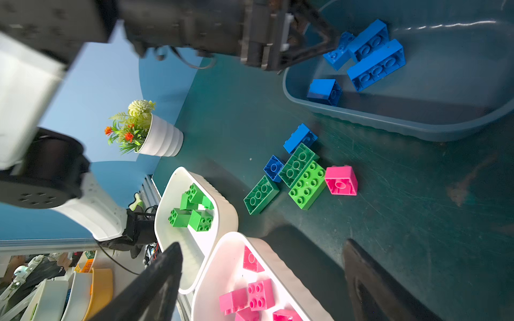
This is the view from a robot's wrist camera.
If this photo is mirrored horizontally, which side of the blue brick at pixel (386, 59) will the long green lego at pixel (291, 172) be on, left or right? Answer: Right.
Counting objects from the left edge of the photo, would the blue brick at pixel (386, 59) be counted before the green brick at pixel (307, 188)? Answer: No.
Suppose the long green lego at pixel (291, 172) was the goal and the gripper had been traveling to the left as the camera sees it. Has it stopped short or overshot? Answer: Overshot.
Reading the photo row by row from the top, which of the blue brick at pixel (386, 59) or the long green lego at pixel (291, 172) would you reach first? Answer: The blue brick.
